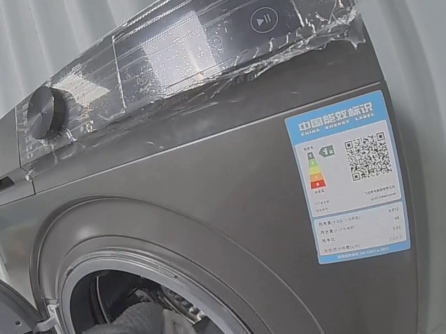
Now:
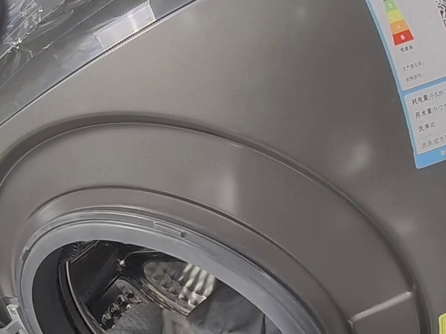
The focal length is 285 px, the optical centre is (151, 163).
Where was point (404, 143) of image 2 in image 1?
[312, 248]
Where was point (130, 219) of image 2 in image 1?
[143, 261]
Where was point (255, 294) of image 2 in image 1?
[219, 321]
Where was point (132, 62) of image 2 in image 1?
[150, 171]
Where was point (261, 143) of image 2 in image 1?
[224, 233]
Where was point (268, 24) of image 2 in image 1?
[233, 165]
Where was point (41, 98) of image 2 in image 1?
[90, 177]
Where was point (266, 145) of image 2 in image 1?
[227, 234]
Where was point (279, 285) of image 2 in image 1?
[235, 318]
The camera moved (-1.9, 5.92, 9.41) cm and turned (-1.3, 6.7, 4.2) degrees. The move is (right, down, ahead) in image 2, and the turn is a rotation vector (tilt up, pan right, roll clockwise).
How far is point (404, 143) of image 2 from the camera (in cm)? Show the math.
In image 1: (312, 248)
Lens distortion: too large to triangulate
Estimated depth ≈ 10.7 cm
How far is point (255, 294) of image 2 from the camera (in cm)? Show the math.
In image 1: (219, 321)
Lens distortion: too large to triangulate
Estimated depth ≈ 16.4 cm
